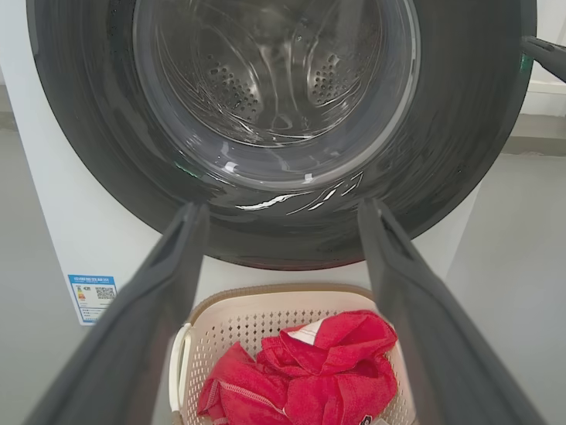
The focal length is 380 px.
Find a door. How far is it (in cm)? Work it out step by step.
Pixel: (475, 29)
Endpoints: (38, 72), (529, 72)
Size in the image = 529 − 38 = 491 px
Physical size ≈ 49.2 cm
Depth = focal length × physical size / size in the image = 380 × 49.2 / 491 = 38.1 cm
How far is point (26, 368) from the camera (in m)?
0.580
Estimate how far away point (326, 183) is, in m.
0.487
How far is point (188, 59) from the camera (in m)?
0.458
